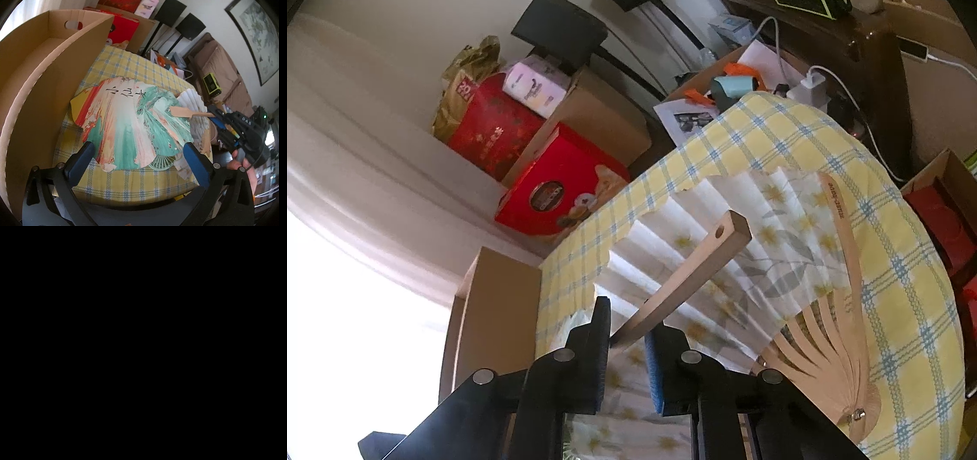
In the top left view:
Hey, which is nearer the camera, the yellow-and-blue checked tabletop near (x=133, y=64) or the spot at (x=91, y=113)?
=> the spot at (x=91, y=113)
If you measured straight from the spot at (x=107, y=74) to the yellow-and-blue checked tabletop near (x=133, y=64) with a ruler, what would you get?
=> about 3.8 inches
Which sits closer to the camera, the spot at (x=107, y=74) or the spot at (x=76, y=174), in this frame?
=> the spot at (x=76, y=174)
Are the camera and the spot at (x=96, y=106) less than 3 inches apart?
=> nope
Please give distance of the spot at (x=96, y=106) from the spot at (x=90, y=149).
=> about 3.1 inches
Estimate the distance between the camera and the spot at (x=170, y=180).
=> about 7.0 inches
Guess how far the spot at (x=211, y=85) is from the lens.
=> about 21.6 inches
